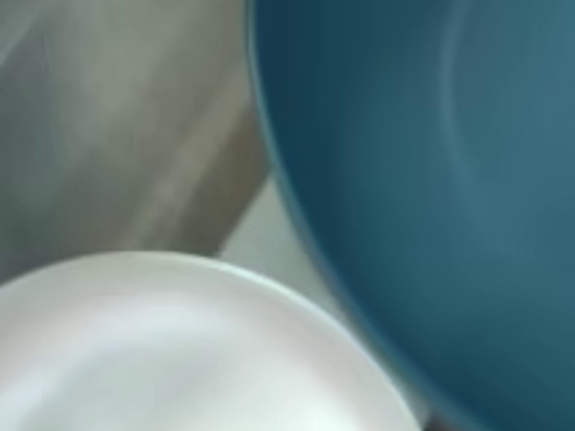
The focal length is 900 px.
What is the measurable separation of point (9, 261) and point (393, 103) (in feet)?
0.38

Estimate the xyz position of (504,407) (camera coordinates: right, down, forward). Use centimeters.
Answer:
(4.4, 3.9, 17.6)

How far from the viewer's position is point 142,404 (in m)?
0.22

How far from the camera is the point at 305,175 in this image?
182mm

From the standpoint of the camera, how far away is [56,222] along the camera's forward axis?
253 millimetres

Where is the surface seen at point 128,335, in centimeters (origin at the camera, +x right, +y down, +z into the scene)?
(-3.7, 2.9, 21.5)

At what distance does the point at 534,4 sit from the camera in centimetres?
22.1

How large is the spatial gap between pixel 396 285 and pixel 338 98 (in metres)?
0.04

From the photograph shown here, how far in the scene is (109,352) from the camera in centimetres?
21.6

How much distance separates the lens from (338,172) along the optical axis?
19.6cm

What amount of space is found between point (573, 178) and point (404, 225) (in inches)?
1.79

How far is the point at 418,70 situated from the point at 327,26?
0.03 m

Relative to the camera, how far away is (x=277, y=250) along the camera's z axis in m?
0.24

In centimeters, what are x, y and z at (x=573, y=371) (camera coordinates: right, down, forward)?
(6.5, 3.5, 19.5)

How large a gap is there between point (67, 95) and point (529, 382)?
5.89 inches

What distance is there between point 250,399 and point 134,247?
2.31 inches

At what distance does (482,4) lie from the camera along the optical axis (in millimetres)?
221

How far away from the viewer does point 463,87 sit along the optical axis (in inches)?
8.57
